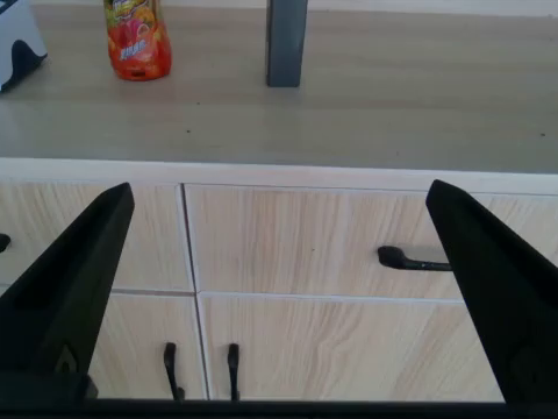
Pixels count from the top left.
Estimate the distance between the camera and pixel (503, 182). [centimetres] Digits only.
27.8
Can you tell how far pixel (528, 319) is from the camera, in centimetres? Digits only.
8.1
How far into the scene is pixel (520, 312), counting from the camera, in centimetres? Digits only.
8.3
How far into the scene is pixel (489, 318), counting from the camera, in centimetres? Digits only.
9.4
How far is pixel (503, 182) away from pixel (513, 277), in centimetres? Digits only.
22.1
What depth would a depth sensor at the camera report for pixel (84, 321), in centimetres? Digits only.
8.3
How far is pixel (528, 319) away from pixel (84, 321), in centimetres? Digits only.
9.5
